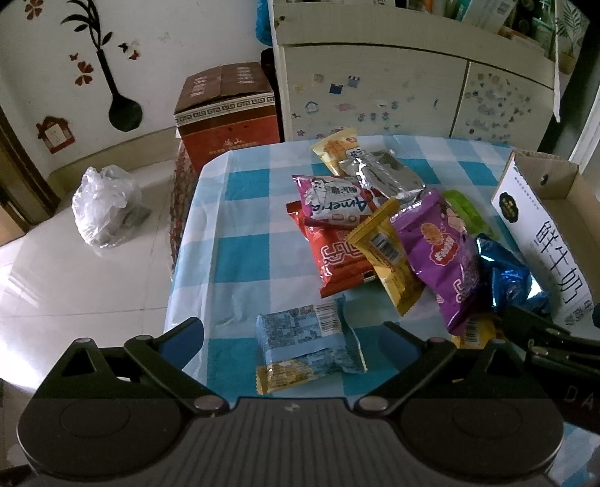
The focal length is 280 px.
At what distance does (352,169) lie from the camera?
11.90 inches

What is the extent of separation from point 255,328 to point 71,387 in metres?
0.18

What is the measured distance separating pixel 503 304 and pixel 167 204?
795mm

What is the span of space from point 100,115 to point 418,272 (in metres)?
1.00

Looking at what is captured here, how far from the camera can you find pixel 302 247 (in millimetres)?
272

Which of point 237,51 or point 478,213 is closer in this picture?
point 478,213

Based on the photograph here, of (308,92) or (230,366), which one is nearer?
(230,366)

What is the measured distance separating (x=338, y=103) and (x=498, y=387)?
368 mm

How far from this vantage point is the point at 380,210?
230 millimetres

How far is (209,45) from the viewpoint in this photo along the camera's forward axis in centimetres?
58.2

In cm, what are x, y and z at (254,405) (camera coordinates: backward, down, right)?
(-5.8, 3.4, -0.9)

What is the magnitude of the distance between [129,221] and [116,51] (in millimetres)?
530

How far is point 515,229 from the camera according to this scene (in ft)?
0.81

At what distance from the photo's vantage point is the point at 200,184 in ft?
1.14

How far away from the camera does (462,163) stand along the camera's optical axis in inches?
13.14

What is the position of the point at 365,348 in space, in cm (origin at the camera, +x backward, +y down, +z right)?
(-21.0, 7.3, 5.9)

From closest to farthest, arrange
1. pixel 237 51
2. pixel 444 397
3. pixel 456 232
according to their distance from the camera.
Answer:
pixel 444 397
pixel 456 232
pixel 237 51

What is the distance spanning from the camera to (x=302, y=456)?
0.138ft

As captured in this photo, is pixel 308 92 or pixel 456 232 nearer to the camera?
pixel 456 232

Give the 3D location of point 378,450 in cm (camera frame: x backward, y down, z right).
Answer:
(-4.2, 3.7, 1.7)

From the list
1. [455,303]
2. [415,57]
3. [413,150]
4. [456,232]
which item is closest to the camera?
[455,303]

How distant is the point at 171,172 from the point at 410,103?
0.75m

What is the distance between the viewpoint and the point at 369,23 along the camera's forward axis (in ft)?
0.77
